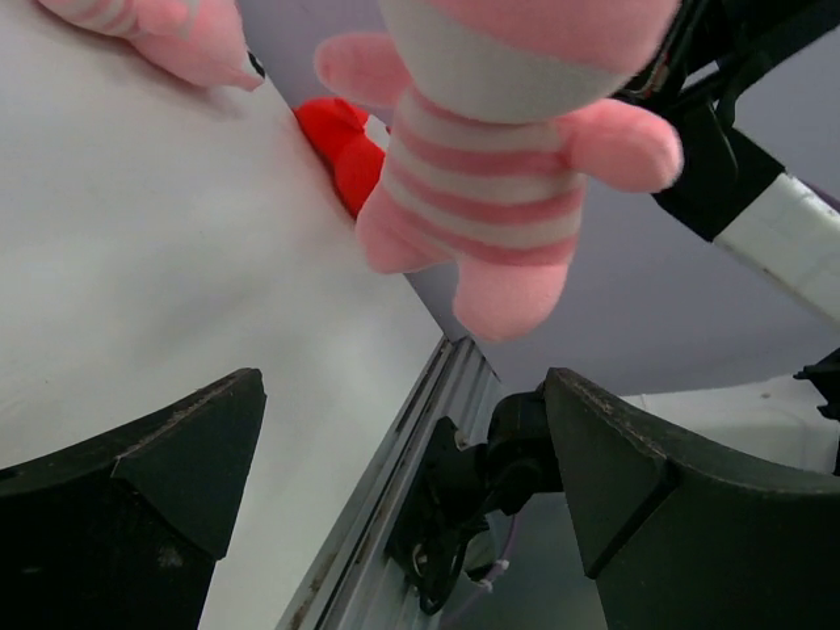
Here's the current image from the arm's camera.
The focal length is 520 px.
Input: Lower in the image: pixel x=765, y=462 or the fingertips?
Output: pixel x=765, y=462
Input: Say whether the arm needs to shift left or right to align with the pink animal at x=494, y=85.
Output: right
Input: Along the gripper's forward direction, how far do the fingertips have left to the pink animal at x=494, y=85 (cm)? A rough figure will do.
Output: 6
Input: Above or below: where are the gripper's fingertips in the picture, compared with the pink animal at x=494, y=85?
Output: below
